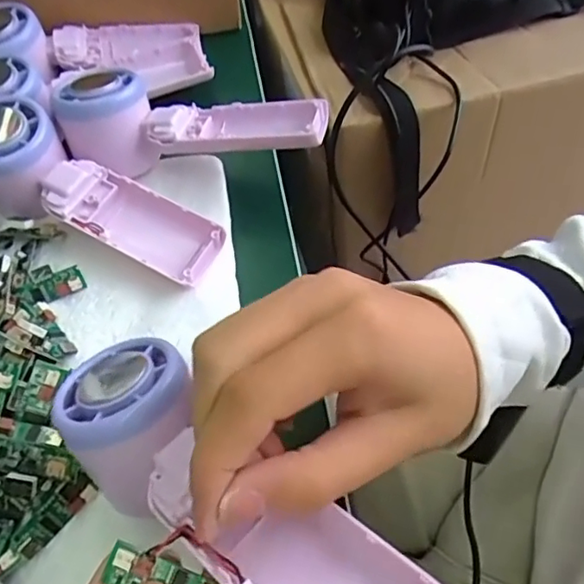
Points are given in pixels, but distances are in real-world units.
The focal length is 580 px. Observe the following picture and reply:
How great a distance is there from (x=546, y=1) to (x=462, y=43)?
8.8 cm

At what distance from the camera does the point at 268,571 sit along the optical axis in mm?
195

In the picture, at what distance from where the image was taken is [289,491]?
182mm

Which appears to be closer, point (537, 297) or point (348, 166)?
point (537, 297)

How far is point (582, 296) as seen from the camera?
0.259 meters

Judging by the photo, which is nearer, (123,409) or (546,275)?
(123,409)

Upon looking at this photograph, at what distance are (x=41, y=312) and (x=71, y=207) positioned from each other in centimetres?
6.2

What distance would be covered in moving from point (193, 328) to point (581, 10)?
0.415 metres

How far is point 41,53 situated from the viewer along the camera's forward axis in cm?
39.7

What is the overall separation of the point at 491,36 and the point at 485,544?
1.250ft

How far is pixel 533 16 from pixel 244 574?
48.1cm

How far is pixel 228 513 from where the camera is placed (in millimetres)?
179

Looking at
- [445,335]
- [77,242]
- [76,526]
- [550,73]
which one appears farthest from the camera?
[550,73]

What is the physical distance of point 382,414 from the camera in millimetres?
202

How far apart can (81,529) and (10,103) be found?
0.780ft

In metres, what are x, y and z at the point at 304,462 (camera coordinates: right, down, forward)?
(0.004, 0.054, 0.187)

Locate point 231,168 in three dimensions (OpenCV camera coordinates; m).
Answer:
(-0.041, -0.084, 0.392)

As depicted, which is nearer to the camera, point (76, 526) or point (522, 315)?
point (522, 315)

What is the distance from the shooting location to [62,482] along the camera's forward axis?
0.843 ft

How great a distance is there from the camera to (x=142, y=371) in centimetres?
23.9

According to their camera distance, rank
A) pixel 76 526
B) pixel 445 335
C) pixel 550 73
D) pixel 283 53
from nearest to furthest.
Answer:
pixel 445 335 → pixel 76 526 → pixel 550 73 → pixel 283 53

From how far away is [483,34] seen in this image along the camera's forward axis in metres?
0.470

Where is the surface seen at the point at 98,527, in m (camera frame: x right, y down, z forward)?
(-0.088, 0.106, 0.266)
